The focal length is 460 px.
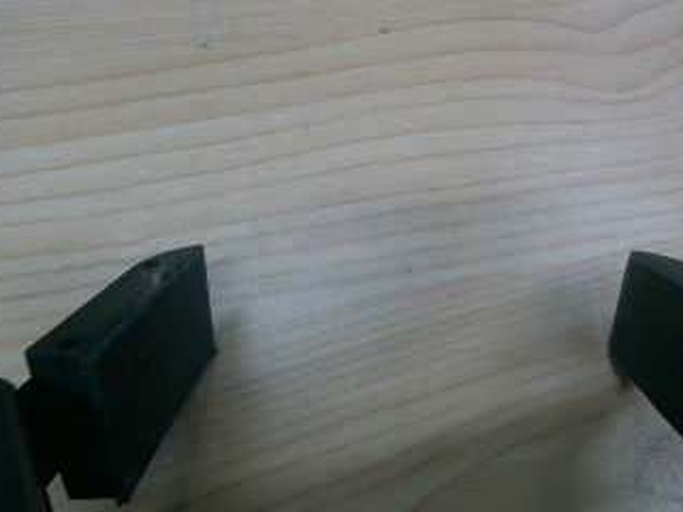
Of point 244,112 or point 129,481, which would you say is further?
point 244,112

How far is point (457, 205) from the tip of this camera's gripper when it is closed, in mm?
22

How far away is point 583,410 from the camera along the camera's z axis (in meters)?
0.090

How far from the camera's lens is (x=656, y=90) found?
0.418 feet

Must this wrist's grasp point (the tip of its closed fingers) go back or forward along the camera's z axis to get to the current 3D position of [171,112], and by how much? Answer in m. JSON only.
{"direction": "forward", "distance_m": 0.019}

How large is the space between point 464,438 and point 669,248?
68 mm

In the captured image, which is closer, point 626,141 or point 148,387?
point 148,387

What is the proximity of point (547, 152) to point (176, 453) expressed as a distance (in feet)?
0.369

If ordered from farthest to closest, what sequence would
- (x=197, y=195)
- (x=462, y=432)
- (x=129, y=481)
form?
(x=197, y=195) → (x=462, y=432) → (x=129, y=481)

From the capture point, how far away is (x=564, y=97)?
0.127 metres

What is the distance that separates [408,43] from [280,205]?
67mm

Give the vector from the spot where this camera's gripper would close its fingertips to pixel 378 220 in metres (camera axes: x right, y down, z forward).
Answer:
(-0.008, -0.015, 0.001)

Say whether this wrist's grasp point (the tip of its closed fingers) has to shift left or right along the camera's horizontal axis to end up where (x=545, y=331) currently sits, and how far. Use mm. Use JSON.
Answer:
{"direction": "right", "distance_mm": 27}

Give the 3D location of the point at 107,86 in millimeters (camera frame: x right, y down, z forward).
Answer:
(-67, -49, 136)

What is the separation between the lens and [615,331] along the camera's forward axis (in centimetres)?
9.2

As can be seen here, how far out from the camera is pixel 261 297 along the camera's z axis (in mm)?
105

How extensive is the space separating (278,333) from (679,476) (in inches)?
3.32

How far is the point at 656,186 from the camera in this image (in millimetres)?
113

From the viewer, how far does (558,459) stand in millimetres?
87

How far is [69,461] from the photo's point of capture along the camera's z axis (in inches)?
2.53

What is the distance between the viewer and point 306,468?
0.089 metres

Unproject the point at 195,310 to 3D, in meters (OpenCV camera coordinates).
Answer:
(-0.026, 0.010, 0.084)

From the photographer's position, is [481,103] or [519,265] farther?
[481,103]

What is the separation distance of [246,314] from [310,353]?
1.7 centimetres

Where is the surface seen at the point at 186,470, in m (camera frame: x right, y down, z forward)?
(-0.030, 0.041, 0.090)

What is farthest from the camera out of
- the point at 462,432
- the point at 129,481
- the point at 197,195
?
the point at 197,195

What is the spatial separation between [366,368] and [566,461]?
4.3cm
